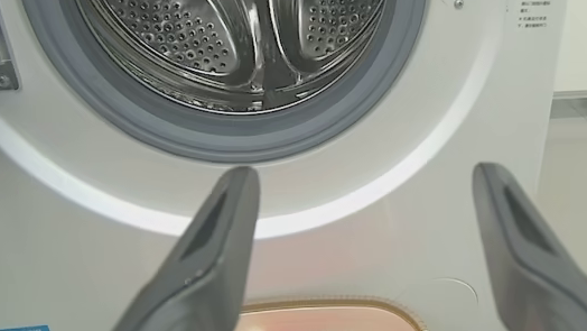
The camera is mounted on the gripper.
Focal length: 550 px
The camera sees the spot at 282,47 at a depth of 0.494 m.
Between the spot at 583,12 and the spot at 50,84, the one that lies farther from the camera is the spot at 583,12.
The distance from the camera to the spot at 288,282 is 0.598 m.
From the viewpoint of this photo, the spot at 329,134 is 0.514 m away.
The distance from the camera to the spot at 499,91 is 0.486 m.
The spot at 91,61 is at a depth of 0.471 m.
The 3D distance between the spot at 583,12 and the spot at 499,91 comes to 0.792 m.
